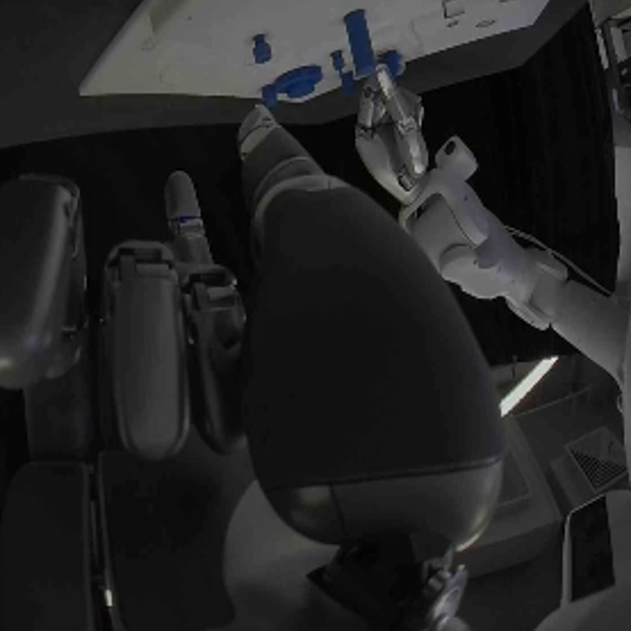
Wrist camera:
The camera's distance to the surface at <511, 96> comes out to 1115 mm.
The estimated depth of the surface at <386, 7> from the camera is 176 mm.
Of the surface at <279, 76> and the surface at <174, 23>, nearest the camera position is the surface at <174, 23>.
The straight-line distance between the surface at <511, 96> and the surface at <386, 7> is 1402 mm.
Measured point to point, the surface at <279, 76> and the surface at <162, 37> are 213 mm apart.
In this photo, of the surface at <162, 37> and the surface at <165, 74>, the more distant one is the surface at <165, 74>.
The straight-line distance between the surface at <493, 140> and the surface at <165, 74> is 1497 mm.
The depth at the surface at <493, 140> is 1232 mm.
